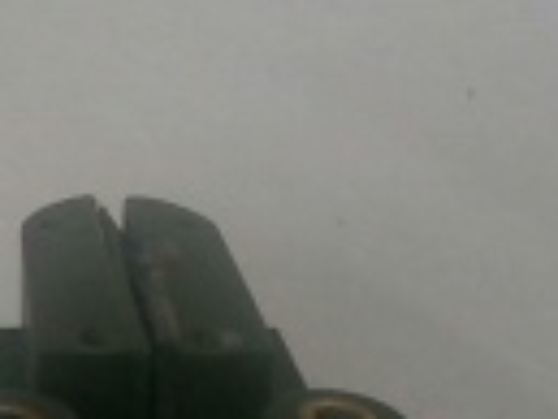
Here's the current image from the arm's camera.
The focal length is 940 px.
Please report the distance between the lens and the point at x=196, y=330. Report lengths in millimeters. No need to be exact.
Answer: 86 millimeters.
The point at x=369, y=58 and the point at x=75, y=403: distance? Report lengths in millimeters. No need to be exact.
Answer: 139 millimeters.
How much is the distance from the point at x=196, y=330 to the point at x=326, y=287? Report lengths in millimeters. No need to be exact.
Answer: 92 millimeters.
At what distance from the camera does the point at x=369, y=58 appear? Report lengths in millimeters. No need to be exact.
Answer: 206 millimeters.
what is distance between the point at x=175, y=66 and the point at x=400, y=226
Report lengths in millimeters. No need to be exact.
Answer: 60 millimeters.
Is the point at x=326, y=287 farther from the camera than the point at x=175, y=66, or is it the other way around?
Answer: The point at x=175, y=66.
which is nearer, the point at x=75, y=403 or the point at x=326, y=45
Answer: The point at x=75, y=403.
